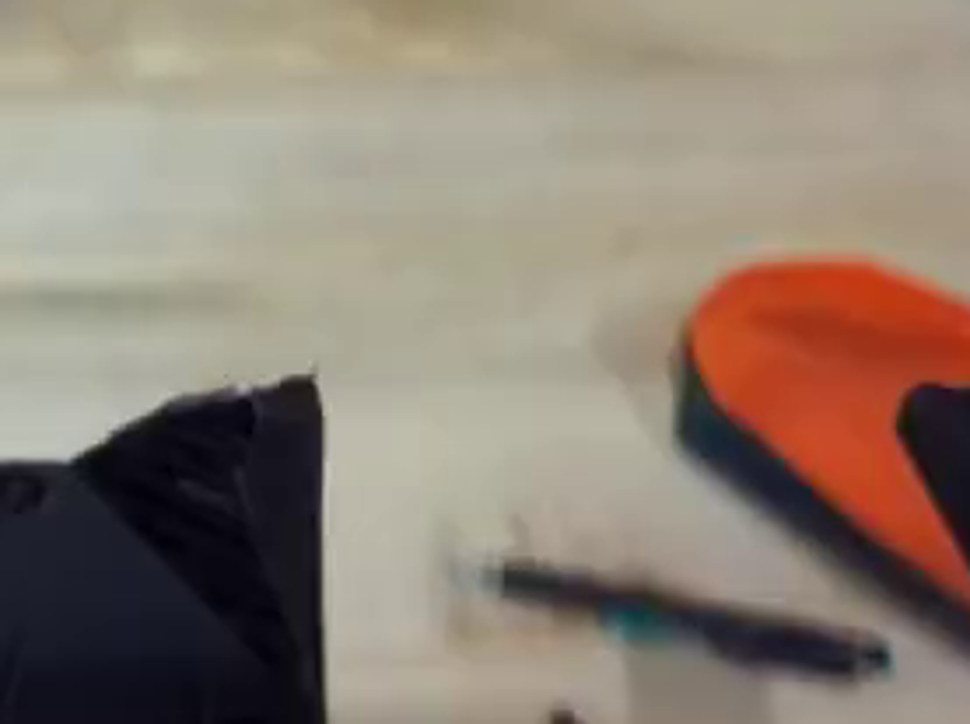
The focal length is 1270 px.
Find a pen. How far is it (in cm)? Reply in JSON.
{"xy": [768, 638], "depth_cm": 41.1}
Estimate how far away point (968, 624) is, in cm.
42.3
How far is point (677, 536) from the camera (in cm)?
43.2
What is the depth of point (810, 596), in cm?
42.5
